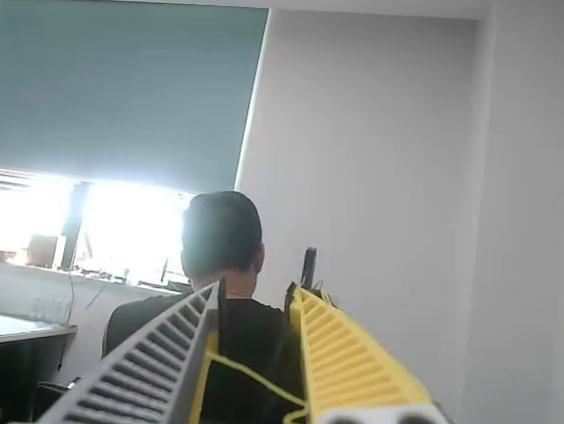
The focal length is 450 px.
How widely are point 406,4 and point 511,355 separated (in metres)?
1.443

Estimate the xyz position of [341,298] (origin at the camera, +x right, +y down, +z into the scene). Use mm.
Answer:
(236, 341, 1780)

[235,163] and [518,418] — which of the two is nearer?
[518,418]

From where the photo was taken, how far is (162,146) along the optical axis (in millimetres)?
2109

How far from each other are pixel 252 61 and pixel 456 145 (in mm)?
990

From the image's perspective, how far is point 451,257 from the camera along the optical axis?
5.710 feet

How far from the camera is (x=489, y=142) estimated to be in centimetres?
165.7

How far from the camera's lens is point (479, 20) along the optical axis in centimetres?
193.1

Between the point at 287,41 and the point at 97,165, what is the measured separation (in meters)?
1.082

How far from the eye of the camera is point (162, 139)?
2.117 meters

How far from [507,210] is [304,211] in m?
0.749

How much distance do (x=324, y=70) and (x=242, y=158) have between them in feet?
1.751

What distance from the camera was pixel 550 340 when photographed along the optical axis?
58.26 inches

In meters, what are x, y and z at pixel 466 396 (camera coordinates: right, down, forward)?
(0.600, 0.600, 1.491)

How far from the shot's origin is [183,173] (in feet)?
6.759

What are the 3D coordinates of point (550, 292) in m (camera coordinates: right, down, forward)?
(0.883, 0.265, 1.510)

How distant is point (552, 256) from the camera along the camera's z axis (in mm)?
1536

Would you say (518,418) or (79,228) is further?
(79,228)

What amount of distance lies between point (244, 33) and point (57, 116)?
1.033 m

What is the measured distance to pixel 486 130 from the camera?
166.7 cm

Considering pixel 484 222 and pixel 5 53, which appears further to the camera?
pixel 5 53
